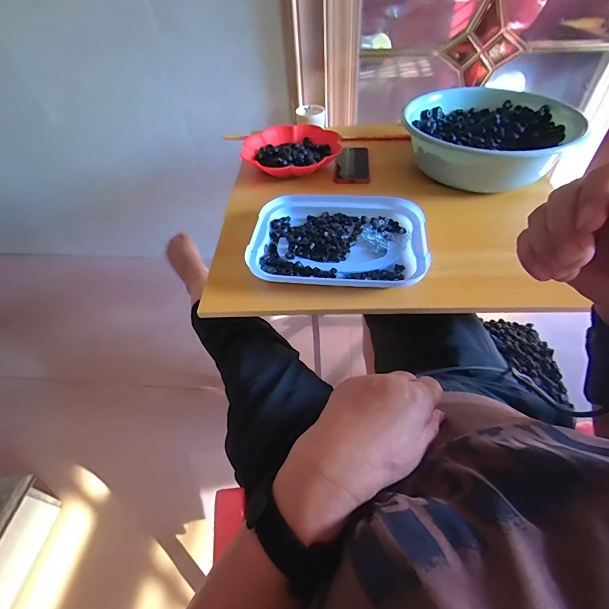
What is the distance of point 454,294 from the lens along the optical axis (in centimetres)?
47.6

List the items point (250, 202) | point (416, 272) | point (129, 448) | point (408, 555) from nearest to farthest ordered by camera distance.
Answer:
point (408, 555) → point (416, 272) → point (250, 202) → point (129, 448)

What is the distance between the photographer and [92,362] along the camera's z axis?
1.127 metres

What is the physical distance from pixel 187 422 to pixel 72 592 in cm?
38.6

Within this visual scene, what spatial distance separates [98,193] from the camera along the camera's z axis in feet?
4.367

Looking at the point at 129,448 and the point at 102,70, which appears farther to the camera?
the point at 102,70

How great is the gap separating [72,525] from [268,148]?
3.097 ft

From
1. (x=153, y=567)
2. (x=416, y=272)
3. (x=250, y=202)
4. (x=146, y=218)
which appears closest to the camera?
(x=416, y=272)

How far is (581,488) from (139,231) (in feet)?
5.059

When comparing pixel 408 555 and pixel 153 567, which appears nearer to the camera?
pixel 408 555

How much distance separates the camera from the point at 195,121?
41.22 inches

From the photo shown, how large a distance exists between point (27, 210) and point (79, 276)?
0.305 meters

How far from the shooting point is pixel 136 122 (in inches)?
43.84

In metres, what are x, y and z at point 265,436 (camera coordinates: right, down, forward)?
(-0.048, 0.164, 0.435)

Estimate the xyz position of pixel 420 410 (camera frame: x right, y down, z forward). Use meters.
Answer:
(0.082, 0.075, 0.250)

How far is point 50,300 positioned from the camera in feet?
4.615

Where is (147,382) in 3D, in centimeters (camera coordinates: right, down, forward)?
(-46.0, 22.7, 102.6)

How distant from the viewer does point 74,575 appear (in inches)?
28.73

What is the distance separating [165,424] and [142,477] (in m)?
0.133

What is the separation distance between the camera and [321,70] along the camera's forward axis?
0.889 m

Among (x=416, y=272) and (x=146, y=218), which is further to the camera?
(x=146, y=218)

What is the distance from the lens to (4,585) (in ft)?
2.236

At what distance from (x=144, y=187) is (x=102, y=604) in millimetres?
1207
